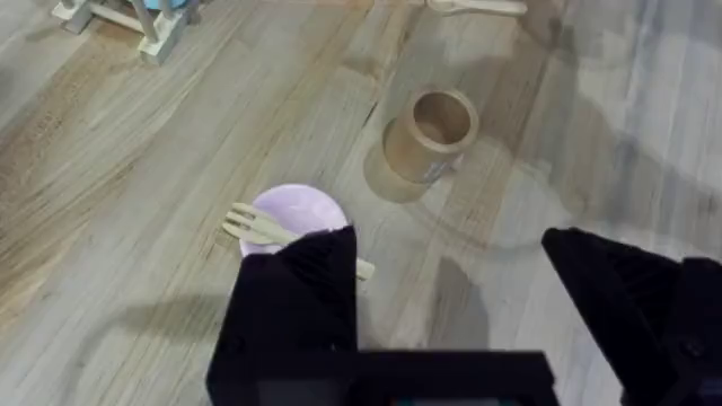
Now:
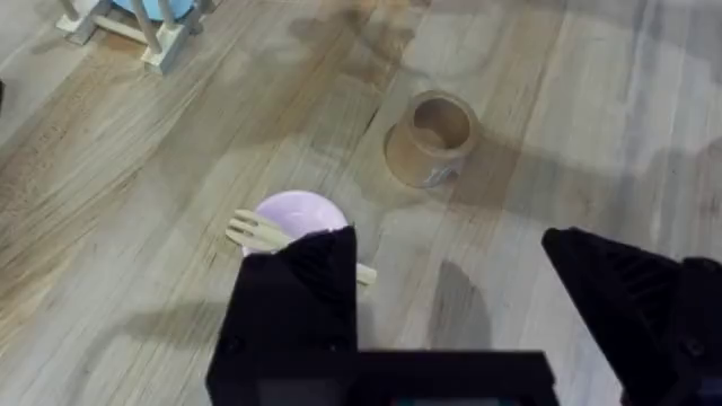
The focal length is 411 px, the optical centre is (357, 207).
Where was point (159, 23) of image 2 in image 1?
[156, 12]
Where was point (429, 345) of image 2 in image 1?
[426, 341]
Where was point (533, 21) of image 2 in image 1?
[534, 17]
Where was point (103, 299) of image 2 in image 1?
[98, 291]
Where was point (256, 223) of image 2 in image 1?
[253, 216]
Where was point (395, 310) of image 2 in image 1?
[392, 305]
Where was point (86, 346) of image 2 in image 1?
[81, 338]
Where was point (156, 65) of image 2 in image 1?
[153, 55]
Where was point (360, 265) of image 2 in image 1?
[359, 262]
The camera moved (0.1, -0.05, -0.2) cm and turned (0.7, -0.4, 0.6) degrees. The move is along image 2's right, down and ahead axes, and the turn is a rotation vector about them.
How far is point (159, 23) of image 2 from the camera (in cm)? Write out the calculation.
Match in image 1: (156, 12)
Lens distortion: small
Corrected for the turn = (156, 12) rotated by (-0.7, 0.4, -0.6) degrees = (159, 21)
Disparity in y = 21 - 23 = -2 px, too small to triangulate
Depth ~ 33.7 cm
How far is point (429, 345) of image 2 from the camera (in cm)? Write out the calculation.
Match in image 1: (426, 341)
Lens distortion: small
Corrected for the turn = (426, 341) rotated by (-0.7, 0.4, -0.6) degrees = (431, 346)
Disparity in x = 431 - 429 = 2 px, too small to triangulate
Depth ~ 30.6 cm
